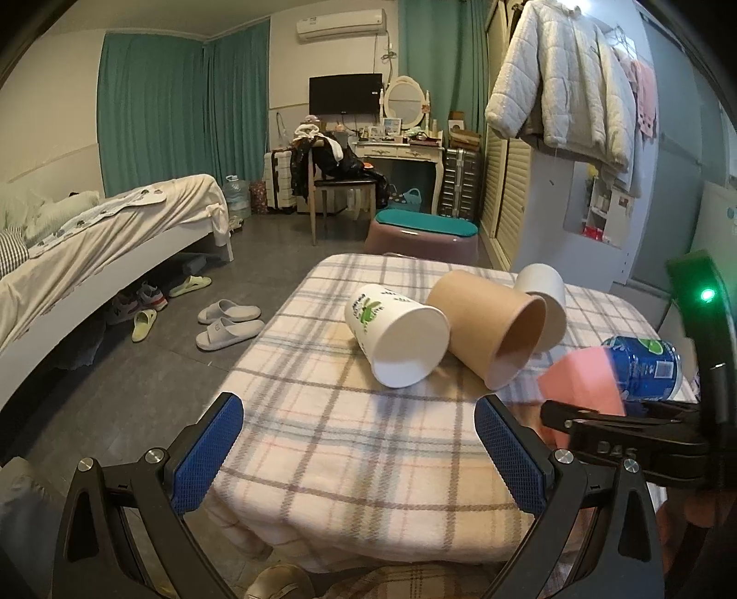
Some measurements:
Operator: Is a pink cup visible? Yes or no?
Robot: Yes
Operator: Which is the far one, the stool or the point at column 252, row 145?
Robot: point at column 252, row 145
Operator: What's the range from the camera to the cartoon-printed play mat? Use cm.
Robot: No cartoon-printed play mat in view
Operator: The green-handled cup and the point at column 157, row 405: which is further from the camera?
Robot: Green-handled cup not visible
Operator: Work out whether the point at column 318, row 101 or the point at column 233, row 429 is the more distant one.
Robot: point at column 318, row 101
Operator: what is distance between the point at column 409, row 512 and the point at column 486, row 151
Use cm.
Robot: 261.3
